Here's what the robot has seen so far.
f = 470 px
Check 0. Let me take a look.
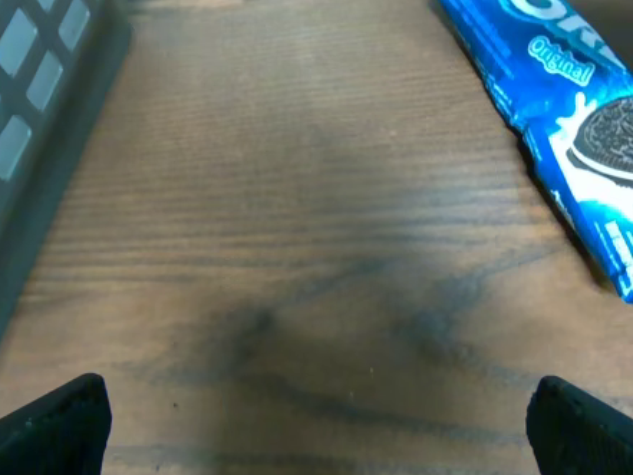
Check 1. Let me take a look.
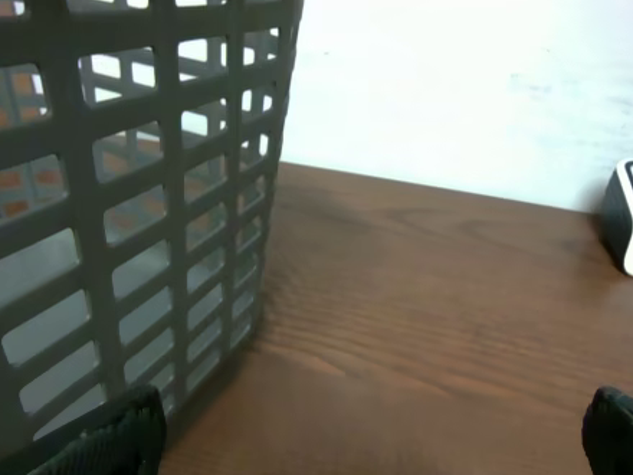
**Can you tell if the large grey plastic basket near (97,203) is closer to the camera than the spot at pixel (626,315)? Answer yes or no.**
yes

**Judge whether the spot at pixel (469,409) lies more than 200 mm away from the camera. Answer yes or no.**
yes

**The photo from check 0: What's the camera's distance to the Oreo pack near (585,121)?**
~189 mm

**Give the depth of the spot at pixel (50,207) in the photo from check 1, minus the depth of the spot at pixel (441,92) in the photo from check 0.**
-108 mm

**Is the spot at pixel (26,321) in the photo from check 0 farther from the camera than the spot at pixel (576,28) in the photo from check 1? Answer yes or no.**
no

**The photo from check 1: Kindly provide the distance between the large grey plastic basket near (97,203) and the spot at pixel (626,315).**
~428 mm

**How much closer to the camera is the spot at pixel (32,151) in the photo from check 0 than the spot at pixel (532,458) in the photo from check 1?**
66 mm

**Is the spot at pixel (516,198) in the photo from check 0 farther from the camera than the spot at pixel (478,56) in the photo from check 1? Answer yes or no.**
no

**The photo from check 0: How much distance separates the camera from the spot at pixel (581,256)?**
~197 mm

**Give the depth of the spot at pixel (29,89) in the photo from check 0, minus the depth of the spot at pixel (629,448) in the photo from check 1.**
120 mm

